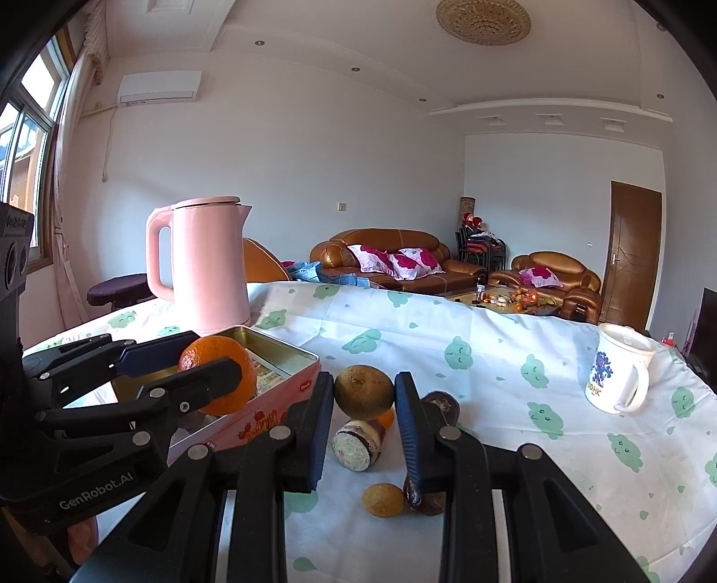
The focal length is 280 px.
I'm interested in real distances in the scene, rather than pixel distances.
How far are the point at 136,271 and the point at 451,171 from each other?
4538 mm

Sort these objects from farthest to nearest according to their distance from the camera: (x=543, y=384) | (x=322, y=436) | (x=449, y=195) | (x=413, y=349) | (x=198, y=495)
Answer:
1. (x=449, y=195)
2. (x=413, y=349)
3. (x=543, y=384)
4. (x=322, y=436)
5. (x=198, y=495)

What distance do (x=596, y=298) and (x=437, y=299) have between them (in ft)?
10.573

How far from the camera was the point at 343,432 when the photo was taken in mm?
196

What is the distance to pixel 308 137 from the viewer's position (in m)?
2.475

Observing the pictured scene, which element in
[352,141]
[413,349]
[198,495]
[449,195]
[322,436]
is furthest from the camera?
[449,195]

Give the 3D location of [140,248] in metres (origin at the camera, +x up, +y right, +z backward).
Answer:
(0.527, -1.918, -1.769)

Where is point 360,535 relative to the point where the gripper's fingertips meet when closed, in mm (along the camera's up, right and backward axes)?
(-112, -2, -6)

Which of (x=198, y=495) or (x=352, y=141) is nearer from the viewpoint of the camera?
(x=198, y=495)

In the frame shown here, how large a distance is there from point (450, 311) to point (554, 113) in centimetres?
400.2

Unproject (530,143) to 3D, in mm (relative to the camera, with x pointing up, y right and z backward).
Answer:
(2609, 2660, -3157)

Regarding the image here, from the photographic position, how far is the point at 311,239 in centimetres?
283.5

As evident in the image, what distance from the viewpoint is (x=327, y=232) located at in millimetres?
2934

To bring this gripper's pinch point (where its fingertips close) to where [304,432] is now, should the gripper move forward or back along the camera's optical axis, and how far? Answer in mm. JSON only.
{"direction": "back", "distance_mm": 49}

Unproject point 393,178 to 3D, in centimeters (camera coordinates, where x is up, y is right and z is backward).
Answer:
(171.3, 41.0, -330.8)

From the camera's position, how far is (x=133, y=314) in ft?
1.346

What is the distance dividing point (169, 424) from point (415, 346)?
36.3 centimetres

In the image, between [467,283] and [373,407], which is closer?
[373,407]

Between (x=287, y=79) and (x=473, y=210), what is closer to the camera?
(x=287, y=79)

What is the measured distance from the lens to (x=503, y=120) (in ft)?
9.941

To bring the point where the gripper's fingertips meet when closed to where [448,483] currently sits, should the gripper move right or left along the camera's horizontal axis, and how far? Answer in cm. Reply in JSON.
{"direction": "right", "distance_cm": 2.3}

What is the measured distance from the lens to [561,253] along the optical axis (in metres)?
3.185

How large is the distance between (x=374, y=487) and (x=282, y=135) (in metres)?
2.961

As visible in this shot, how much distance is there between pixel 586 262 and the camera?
2.902 meters

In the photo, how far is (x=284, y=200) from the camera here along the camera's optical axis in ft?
8.302

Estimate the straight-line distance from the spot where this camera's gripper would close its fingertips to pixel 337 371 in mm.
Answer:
219

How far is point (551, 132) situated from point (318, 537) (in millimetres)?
4924
